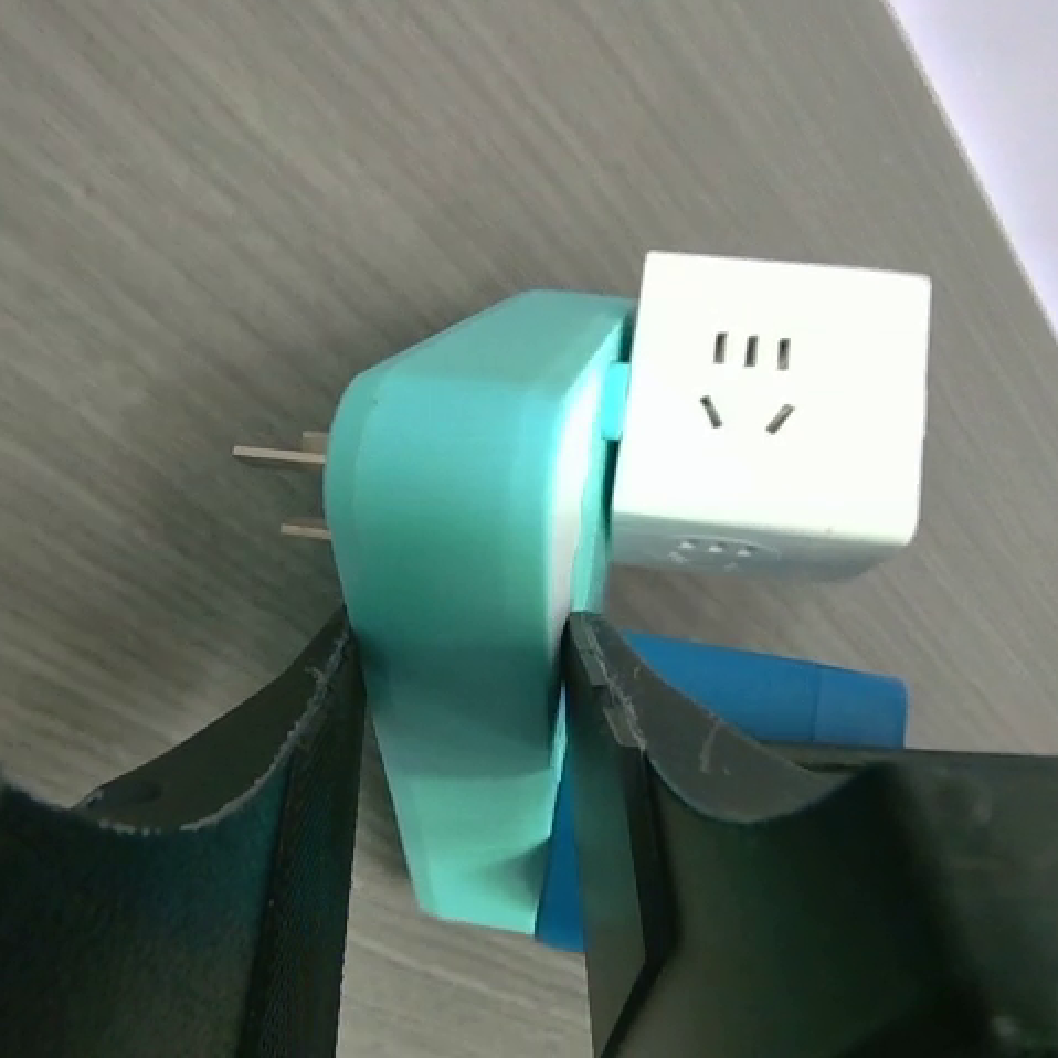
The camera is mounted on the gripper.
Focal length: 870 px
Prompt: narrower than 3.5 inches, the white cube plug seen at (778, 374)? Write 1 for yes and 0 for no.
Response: 1

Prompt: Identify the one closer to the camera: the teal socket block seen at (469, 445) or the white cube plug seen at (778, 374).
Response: the teal socket block

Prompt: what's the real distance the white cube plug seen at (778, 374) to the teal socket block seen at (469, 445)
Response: 87 millimeters

